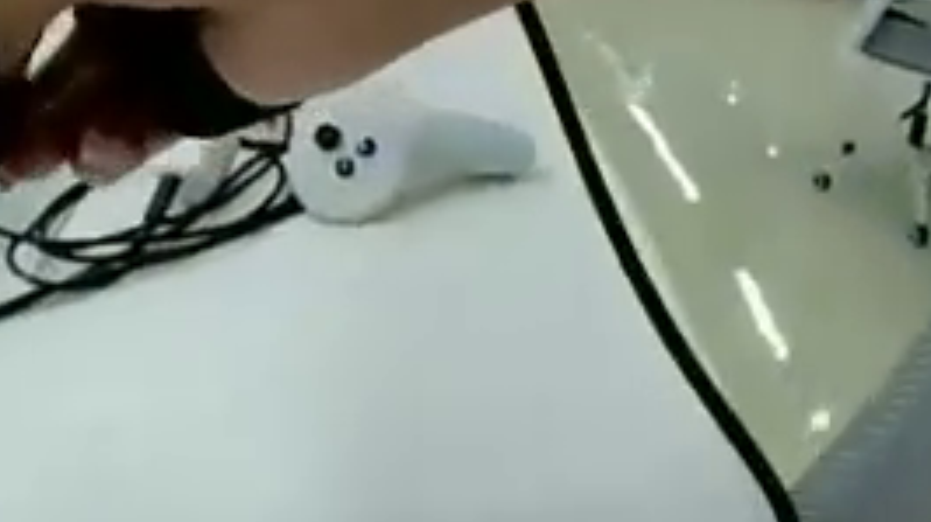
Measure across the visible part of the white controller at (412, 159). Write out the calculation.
True span ≈ 13.7 cm
Edge pixels: (285, 159), (533, 159)
Span in the image = 533 − 285 = 248 px
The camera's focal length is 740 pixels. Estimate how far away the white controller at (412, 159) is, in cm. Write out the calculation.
Depth = focal length × true span ÷ span in the image = 740 × 13.7 ÷ 248 = 40.9 cm
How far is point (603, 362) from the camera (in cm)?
29.0
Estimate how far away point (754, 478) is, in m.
0.24
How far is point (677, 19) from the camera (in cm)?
374.9
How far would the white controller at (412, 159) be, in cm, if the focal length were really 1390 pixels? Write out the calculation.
Depth = focal length × true span ÷ span in the image = 1390 × 13.7 ÷ 248 = 76.8 cm
